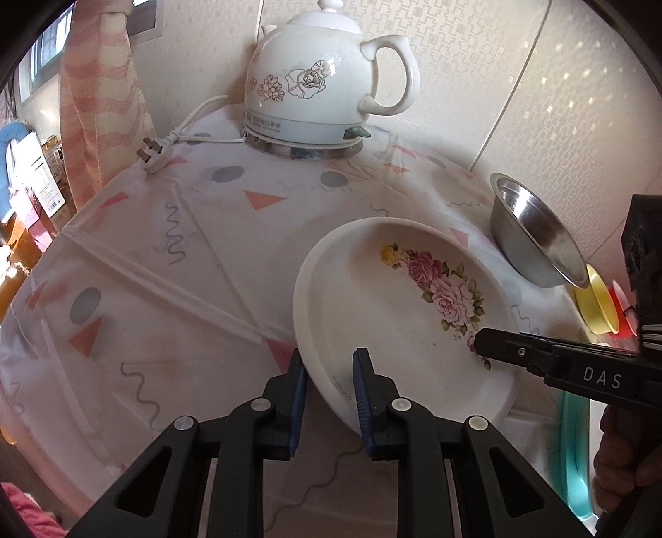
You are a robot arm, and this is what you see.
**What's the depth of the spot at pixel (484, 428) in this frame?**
It's about 0.060 m away.

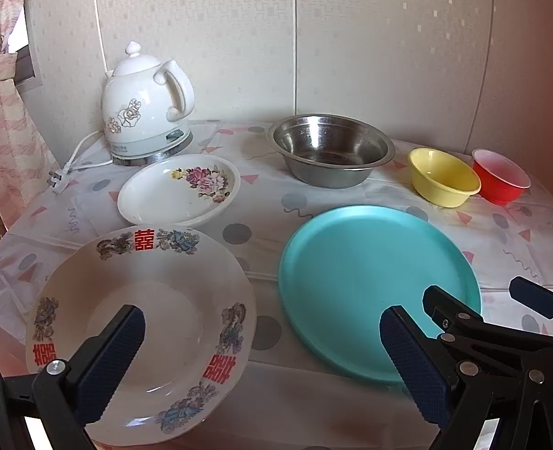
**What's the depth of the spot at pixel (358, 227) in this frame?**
It's about 0.303 m away.

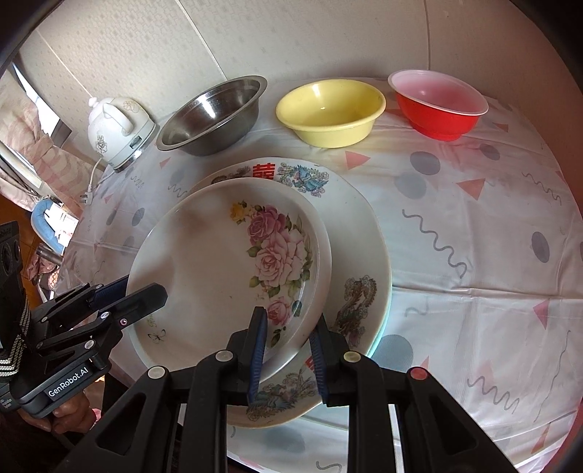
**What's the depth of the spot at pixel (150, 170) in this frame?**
It's about 0.321 m away.

